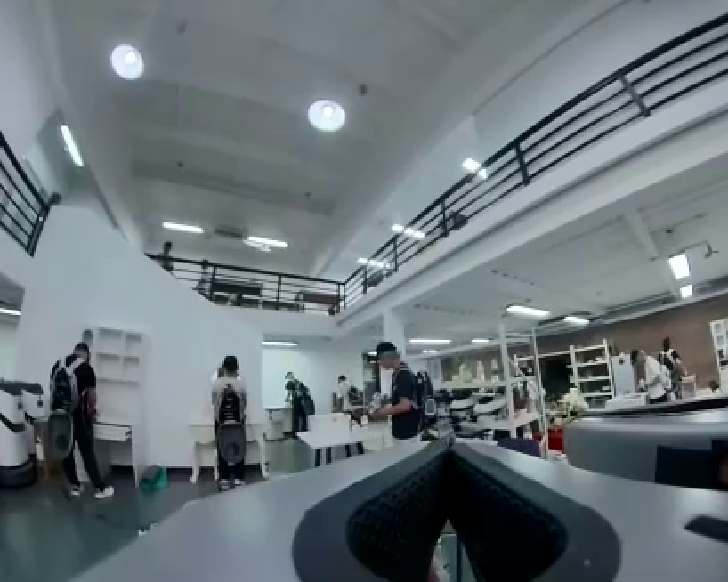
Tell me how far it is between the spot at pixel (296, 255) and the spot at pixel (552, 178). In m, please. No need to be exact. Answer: around 7.0 meters
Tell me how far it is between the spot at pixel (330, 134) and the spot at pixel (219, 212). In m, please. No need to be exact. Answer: around 3.5 meters
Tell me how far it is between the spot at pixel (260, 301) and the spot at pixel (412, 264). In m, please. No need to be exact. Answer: around 3.6 meters
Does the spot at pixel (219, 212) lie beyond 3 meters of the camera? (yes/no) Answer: yes
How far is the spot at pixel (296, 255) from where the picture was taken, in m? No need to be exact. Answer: around 7.9 meters
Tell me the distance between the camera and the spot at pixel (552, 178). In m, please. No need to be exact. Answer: around 1.8 meters
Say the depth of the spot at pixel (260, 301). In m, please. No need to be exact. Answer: around 5.7 meters
